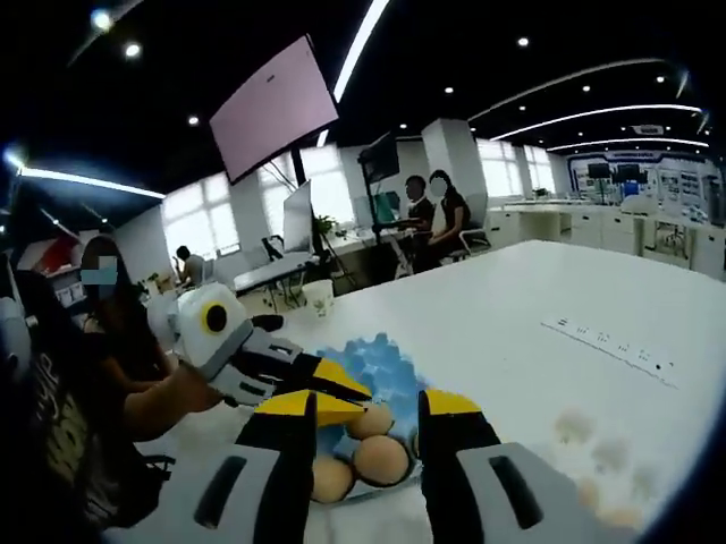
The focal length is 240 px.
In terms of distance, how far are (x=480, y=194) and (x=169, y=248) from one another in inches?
211.73

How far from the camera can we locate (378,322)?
1.575ft

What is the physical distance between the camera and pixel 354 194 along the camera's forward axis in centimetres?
452.1

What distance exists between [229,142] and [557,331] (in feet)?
3.866

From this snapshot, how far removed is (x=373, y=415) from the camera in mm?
176

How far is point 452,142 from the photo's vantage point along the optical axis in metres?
3.591

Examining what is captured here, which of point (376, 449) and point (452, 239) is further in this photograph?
point (452, 239)

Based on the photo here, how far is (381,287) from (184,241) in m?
4.857

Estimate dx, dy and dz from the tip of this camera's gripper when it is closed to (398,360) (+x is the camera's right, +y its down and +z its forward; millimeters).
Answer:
(28, 43, 154)

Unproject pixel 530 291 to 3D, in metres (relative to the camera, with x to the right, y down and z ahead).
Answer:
(0.360, 0.024, 0.438)

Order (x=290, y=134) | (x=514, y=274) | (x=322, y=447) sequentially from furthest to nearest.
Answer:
1. (x=290, y=134)
2. (x=514, y=274)
3. (x=322, y=447)

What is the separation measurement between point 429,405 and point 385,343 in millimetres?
252

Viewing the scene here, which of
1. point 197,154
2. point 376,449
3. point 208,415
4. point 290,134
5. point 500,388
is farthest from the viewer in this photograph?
point 197,154

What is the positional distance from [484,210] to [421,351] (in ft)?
7.024

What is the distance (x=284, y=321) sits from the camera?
1.944 ft

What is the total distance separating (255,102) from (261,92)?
1.83 inches

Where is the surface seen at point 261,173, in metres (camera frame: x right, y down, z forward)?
(-2.060, -2.098, 4.030)

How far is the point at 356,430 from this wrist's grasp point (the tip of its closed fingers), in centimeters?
8.2

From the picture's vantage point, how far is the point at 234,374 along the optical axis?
6.65 inches

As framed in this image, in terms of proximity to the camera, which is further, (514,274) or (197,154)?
(197,154)

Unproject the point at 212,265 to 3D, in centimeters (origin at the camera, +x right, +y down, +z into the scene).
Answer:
(-264.1, -26.1, 349.5)

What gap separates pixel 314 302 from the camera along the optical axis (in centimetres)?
52.1

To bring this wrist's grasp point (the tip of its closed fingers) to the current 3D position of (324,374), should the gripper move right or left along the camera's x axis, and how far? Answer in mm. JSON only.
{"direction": "left", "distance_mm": 48}

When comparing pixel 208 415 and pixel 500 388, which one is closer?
pixel 500 388

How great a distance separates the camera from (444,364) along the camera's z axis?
0.994 feet

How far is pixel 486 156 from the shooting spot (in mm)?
4668

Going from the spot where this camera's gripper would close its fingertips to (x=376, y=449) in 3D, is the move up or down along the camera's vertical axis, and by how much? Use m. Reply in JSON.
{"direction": "down", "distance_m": 0.069}
